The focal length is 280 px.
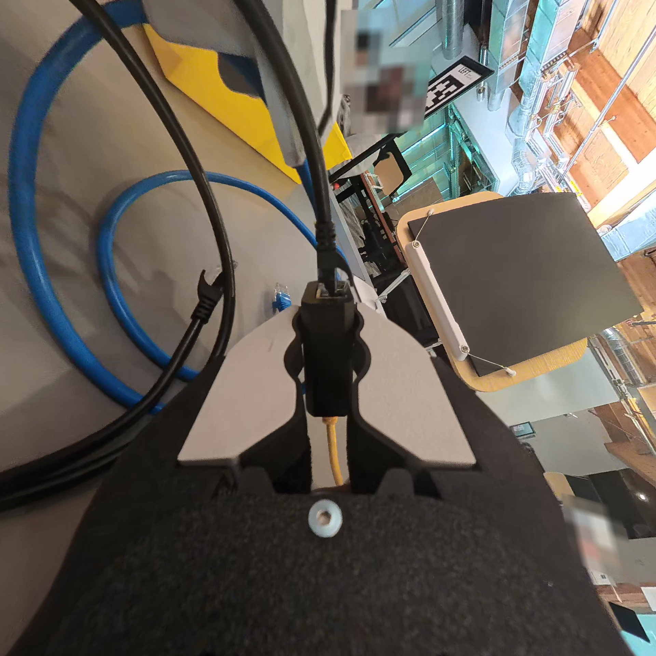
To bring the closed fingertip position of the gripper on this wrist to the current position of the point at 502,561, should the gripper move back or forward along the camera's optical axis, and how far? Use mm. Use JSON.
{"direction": "back", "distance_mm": 99}

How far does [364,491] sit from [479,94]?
6554 millimetres

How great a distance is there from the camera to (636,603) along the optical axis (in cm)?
369.2

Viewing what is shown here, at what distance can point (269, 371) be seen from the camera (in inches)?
3.40

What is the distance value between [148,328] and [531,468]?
16.2 cm

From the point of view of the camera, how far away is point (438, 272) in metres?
0.464

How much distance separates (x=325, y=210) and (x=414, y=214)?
0.457 m

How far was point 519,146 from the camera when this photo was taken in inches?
166.51

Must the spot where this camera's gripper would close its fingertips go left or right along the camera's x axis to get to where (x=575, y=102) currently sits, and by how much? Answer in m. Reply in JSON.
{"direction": "right", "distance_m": 3.351}

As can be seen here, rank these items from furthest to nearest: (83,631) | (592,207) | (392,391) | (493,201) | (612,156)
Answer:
1. (592,207)
2. (612,156)
3. (493,201)
4. (392,391)
5. (83,631)

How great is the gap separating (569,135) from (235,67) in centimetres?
605.4

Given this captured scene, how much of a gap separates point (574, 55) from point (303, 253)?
203.82 inches

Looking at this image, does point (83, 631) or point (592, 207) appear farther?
point (592, 207)

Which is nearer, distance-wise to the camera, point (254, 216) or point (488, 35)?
point (254, 216)

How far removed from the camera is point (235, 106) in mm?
304

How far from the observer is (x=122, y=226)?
0.500 feet

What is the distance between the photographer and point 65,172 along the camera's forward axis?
0.449 feet

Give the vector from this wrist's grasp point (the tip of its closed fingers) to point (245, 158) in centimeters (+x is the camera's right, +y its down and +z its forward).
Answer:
(-10.1, -20.0, 19.6)

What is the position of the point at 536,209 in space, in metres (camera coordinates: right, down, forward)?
(0.411, -0.234, 0.542)

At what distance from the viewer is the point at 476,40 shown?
4.742 metres

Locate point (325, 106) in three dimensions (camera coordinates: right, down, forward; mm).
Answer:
(-1, -80, 99)

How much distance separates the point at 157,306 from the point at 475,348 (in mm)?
435

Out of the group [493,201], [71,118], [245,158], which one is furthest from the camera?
[493,201]

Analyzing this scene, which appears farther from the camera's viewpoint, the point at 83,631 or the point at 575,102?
the point at 575,102

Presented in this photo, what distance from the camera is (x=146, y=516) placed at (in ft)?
0.173

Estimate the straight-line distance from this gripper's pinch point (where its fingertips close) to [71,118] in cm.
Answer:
17.8

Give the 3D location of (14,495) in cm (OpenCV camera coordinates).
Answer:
(-9.2, 4.9, 8.1)
